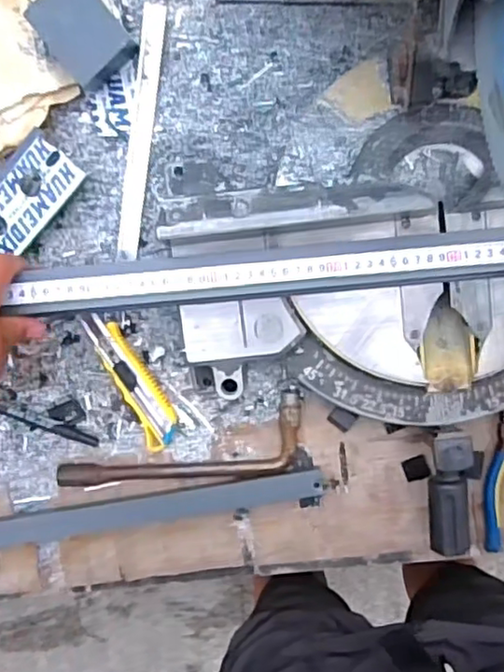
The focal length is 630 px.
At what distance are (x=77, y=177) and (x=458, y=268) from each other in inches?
14.19

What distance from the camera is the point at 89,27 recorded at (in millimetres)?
597

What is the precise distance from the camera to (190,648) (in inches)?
53.24

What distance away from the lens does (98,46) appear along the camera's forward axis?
1.967ft

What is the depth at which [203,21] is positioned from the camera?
625mm

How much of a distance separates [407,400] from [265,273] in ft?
0.60

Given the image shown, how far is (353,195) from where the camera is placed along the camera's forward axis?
50.6 cm

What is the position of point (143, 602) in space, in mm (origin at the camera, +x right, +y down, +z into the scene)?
(-246, 601, 1388)

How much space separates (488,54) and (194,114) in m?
0.30

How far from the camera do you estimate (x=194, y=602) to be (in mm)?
1353

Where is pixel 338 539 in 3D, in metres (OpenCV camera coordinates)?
(0.093, 0.219, 0.659)

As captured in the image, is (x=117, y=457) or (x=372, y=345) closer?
(x=372, y=345)

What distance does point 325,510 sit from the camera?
0.65 metres

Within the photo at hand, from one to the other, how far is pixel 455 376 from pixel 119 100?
410 millimetres

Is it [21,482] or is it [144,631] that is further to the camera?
[144,631]

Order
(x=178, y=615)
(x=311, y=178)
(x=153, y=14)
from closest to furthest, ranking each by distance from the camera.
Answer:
(x=311, y=178)
(x=153, y=14)
(x=178, y=615)

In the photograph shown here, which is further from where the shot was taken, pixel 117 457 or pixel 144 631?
pixel 144 631

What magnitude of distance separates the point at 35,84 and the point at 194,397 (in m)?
0.33

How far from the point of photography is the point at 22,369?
65.8cm

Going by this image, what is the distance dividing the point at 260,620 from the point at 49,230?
52.0cm

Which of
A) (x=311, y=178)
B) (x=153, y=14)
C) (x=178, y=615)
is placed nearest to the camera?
(x=311, y=178)

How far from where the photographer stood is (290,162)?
555 millimetres

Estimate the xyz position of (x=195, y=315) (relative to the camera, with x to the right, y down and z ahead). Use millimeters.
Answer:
(-49, -17, 570)
